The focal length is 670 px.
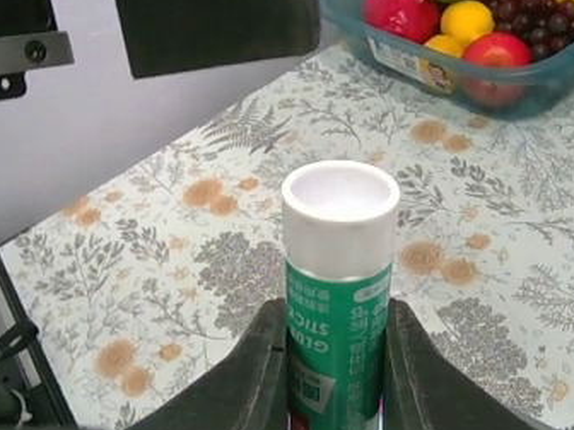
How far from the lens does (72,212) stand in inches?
32.43

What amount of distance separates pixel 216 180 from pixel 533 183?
1.163 feet

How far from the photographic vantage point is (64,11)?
0.768m

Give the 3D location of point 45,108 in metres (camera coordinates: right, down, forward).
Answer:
(-0.281, -0.125, 0.814)

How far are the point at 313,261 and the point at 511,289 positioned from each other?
0.498m

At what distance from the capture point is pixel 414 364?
0.105 meters

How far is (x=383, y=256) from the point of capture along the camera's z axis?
11.2 cm

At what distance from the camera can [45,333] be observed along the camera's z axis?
0.695 metres

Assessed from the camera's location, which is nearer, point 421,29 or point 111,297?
point 111,297

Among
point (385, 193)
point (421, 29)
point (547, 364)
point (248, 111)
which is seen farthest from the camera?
point (248, 111)

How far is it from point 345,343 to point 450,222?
1.780ft

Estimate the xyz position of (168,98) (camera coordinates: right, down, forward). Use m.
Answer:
(-0.151, -0.151, 0.888)

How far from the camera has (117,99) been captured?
0.855 metres

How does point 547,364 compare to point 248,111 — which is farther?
point 248,111

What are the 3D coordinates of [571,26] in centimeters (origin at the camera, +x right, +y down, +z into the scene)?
(30.0, -19.9, 68.6)

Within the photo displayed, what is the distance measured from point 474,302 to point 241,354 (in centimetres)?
49.2

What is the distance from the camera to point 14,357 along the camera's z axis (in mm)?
675

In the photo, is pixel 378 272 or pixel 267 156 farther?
pixel 267 156

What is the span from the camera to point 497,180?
2.164 ft

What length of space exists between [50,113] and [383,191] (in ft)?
2.548

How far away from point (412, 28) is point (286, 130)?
19.1 cm

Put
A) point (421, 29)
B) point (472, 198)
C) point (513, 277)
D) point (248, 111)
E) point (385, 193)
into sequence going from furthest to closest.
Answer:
1. point (248, 111)
2. point (421, 29)
3. point (472, 198)
4. point (513, 277)
5. point (385, 193)

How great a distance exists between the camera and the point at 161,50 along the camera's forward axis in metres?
0.172
